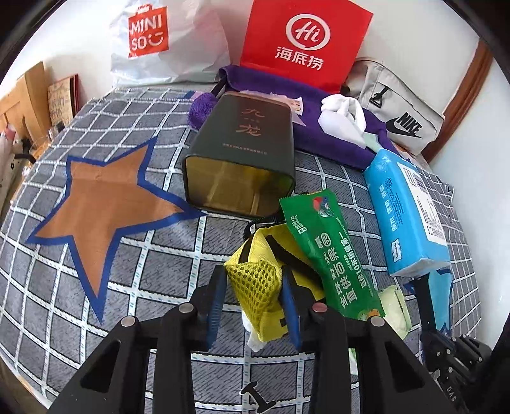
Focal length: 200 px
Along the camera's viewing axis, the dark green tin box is 12.2 centimeters out.
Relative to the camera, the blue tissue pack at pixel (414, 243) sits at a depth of 14.2 centimeters.
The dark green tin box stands 6.1 centimeters high.
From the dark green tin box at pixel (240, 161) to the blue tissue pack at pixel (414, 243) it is 17.8 centimeters.
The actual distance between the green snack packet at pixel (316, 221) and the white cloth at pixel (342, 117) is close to 24.3 centimeters.
